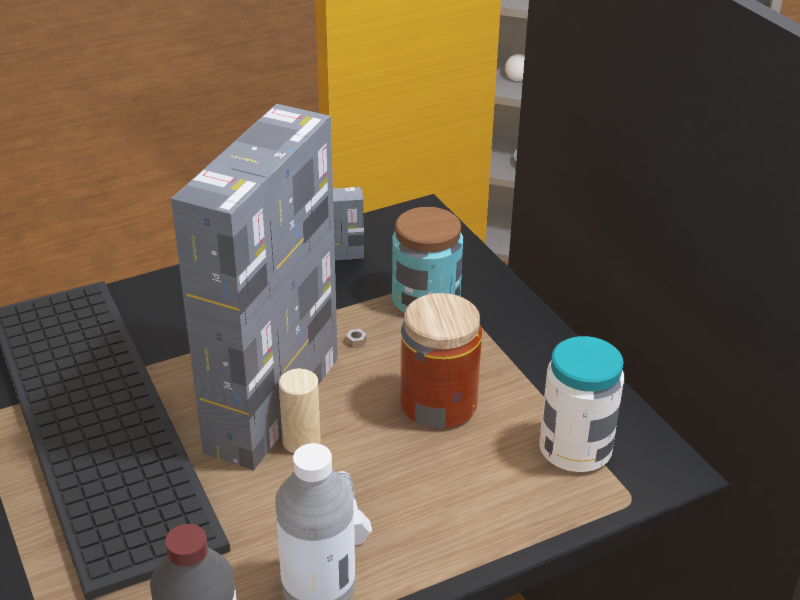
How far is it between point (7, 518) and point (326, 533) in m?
0.333

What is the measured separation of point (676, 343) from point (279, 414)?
0.494 meters

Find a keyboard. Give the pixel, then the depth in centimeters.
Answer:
(101, 437), 116.2 centimeters

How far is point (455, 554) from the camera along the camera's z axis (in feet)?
3.515

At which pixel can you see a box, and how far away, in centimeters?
(258,277), 105.2 centimeters

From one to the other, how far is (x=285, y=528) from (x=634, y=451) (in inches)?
15.26

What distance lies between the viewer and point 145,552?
1.048m

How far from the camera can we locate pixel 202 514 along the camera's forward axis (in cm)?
108.4

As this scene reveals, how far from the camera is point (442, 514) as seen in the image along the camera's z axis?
1.109 metres

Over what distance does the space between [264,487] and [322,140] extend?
331 mm

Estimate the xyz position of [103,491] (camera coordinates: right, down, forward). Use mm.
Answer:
(-273, 177, 1105)

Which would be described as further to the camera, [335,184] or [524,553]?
[335,184]

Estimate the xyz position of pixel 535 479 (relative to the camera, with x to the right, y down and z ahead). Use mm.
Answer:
(130, 172, 1146)

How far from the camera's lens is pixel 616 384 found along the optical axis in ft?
3.614

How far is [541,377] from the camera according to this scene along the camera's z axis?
1265 millimetres

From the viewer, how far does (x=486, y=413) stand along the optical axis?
1.220 meters

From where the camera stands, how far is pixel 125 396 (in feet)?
3.969

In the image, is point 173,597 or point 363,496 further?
point 363,496

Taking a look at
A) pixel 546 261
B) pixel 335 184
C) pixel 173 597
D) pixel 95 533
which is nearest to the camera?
pixel 173 597
